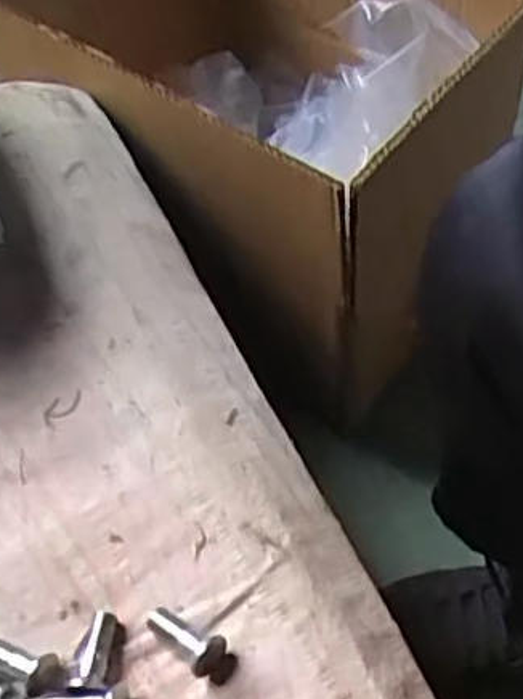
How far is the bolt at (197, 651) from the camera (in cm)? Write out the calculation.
Endpoints: (158, 607), (230, 678)
Physical size ≈ 4.4 cm
Size in pixels = √((230 - 158)² + (678 - 607)²) = 101 px
Focal length ≈ 920 px
Distance from the camera = focal length · physical size / size in pixels = 920 · 4.4 / 101 = 40.1 cm
